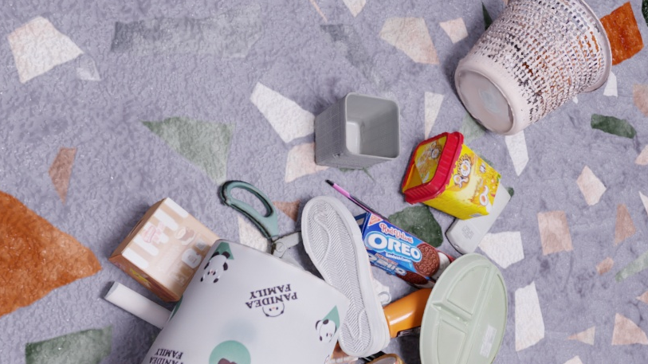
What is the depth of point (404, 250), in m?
1.117
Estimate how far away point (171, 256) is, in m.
0.894
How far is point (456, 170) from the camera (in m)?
1.113
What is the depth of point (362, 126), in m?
1.033
